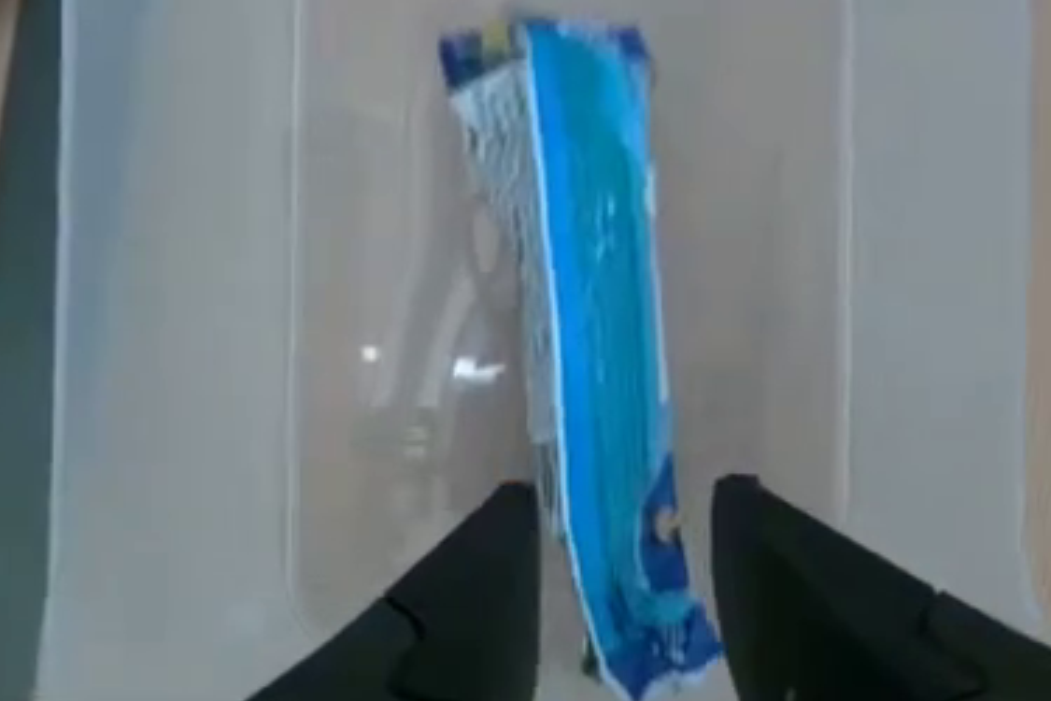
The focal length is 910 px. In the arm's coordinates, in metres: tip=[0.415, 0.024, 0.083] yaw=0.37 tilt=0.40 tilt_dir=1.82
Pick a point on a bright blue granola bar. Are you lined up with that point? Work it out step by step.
Bright blue granola bar: at (587, 315)
Going straight down, the gripper lands at: (563, 457)
Offset right in the picture ≈ -0.001 m
Offset up in the picture ≈ 0.025 m
Picture right, in the arm's axes = (cos(yaw), sin(yaw)) = (cos(0.37), sin(0.37)) = (0.932, 0.362)
Picture up, in the arm's axes = (-sin(yaw), cos(yaw)) = (-0.362, 0.932)
Move = offset right · picture right + offset up · picture up = -0.001 · (0.932, 0.362) + 0.025 · (-0.362, 0.932) = (-0.010, 0.023) m
Goal = tip + move = (0.415, 0.024) + (-0.010, 0.023) = (0.405, 0.047) m
Distance to move = √((-0.010)² + 0.023²) = 0.025 m
Lined up (within 0.02 m)? 0.025 ≥ 0.02, so no
